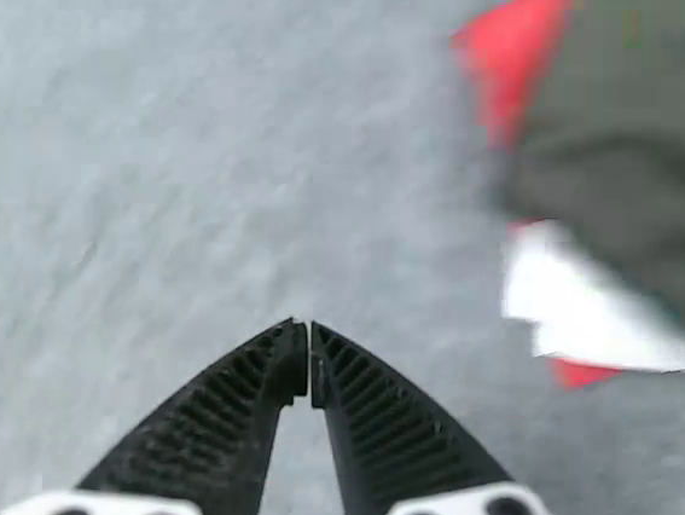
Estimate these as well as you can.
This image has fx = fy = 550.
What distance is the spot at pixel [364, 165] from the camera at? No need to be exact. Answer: 25 centimeters
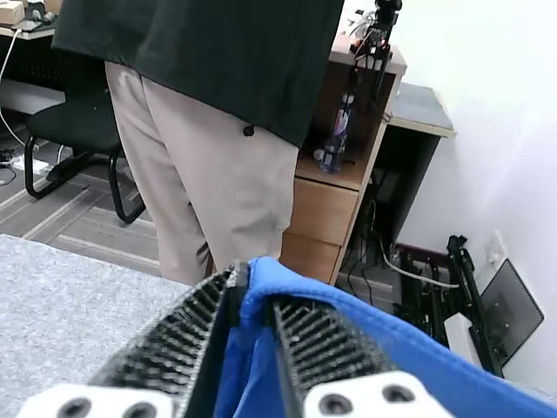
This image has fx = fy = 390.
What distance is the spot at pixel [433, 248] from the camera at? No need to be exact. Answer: 140 centimeters
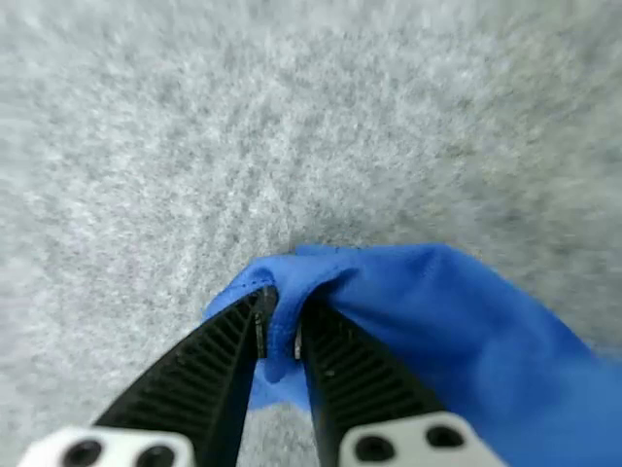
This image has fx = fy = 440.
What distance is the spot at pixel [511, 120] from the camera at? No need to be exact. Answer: 13 centimeters
